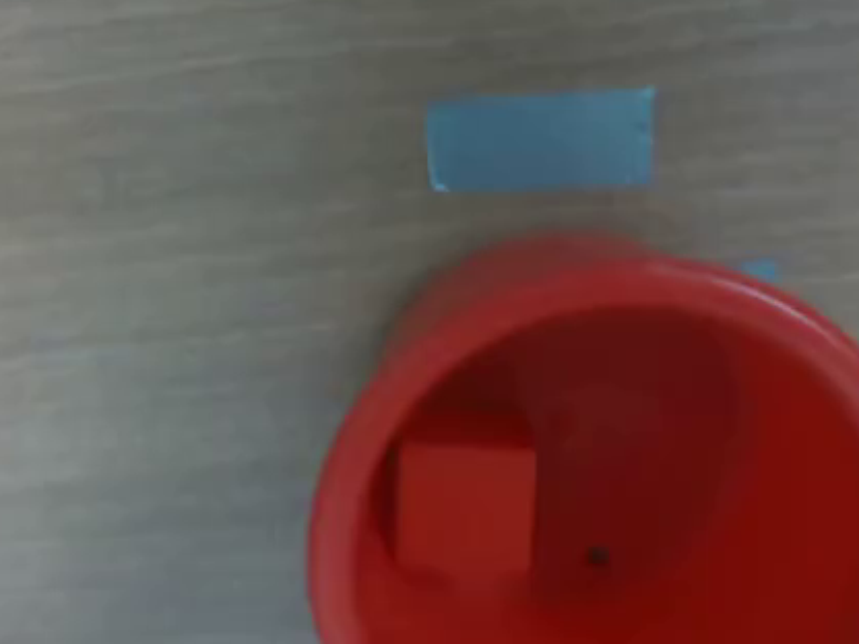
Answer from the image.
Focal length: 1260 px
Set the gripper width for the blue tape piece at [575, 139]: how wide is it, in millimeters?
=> ~18 mm.
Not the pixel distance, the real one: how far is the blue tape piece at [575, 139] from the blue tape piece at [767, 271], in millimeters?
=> ~48 mm.
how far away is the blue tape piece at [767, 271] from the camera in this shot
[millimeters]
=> ~254 mm.
